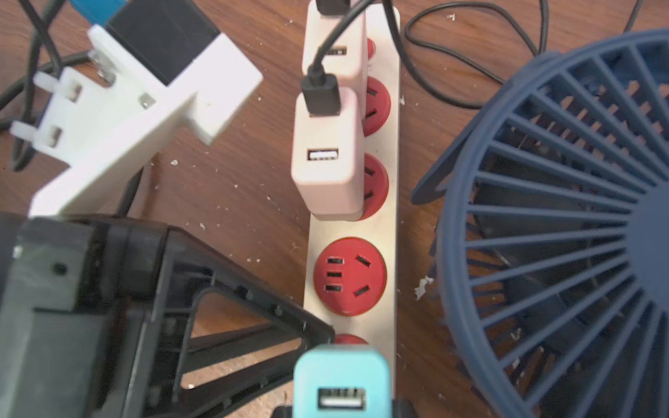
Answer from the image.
Say the depth of pixel (x=425, y=227).
(a) 373 millimetres (b) 191 millimetres (c) 98 millimetres
b

Say the depth of pixel (x=282, y=176).
(a) 398 millimetres (b) 215 millimetres (c) 116 millimetres (d) 63 millimetres
b

Say the depth of pixel (x=171, y=64).
(a) 112 millimetres (b) 79 millimetres
a

Say the depth of pixel (x=500, y=377).
(a) 212 millimetres (b) 76 millimetres (c) 127 millimetres (d) 355 millimetres
b

Say the depth of pixel (x=558, y=257).
(a) 92 millimetres (b) 201 millimetres
a

Say the depth of pixel (x=362, y=291).
(a) 47 millimetres (b) 153 millimetres (c) 274 millimetres (d) 85 millimetres
b

How far are pixel (x=558, y=257) and pixel (x=171, y=64) from each other?
(a) 64 millimetres (b) 132 millimetres
b

